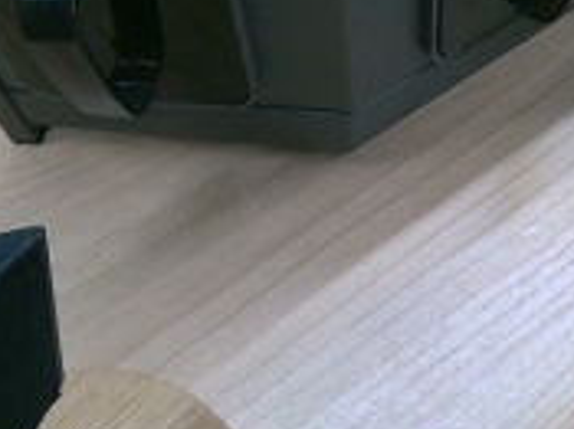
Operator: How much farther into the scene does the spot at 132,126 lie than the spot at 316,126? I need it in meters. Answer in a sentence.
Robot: The spot at 132,126 sits 0.039 m further back.
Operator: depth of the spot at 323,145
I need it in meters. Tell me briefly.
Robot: Somewhere near 0.236 m.
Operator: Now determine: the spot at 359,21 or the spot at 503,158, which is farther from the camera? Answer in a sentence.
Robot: It would be the spot at 503,158.
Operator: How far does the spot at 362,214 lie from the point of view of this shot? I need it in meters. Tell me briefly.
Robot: Maybe 0.240 m.
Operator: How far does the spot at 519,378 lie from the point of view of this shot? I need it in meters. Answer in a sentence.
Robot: The spot at 519,378 sits about 0.203 m away.
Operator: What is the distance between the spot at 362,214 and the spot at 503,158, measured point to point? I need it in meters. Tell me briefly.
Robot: Roughly 0.054 m in a straight line.
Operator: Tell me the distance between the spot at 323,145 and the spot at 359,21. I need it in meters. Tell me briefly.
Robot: Looks like 0.056 m.
